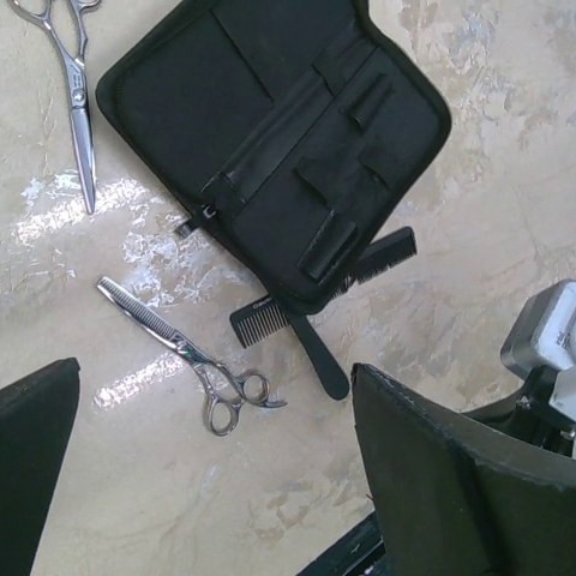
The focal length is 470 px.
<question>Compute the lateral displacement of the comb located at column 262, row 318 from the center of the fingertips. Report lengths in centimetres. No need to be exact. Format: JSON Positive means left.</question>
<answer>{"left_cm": -3}</answer>
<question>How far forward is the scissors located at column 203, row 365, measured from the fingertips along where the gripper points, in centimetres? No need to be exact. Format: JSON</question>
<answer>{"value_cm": 10}</answer>
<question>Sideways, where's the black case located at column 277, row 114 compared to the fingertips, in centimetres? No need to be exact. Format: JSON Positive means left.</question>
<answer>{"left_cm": -4}</answer>
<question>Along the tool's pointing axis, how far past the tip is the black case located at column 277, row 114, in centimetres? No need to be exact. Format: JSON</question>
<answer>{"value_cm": 24}</answer>
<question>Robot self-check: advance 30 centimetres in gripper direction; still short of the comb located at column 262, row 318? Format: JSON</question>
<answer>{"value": false}</answer>
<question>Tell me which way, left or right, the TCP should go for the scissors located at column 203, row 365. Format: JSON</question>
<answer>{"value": "left"}</answer>
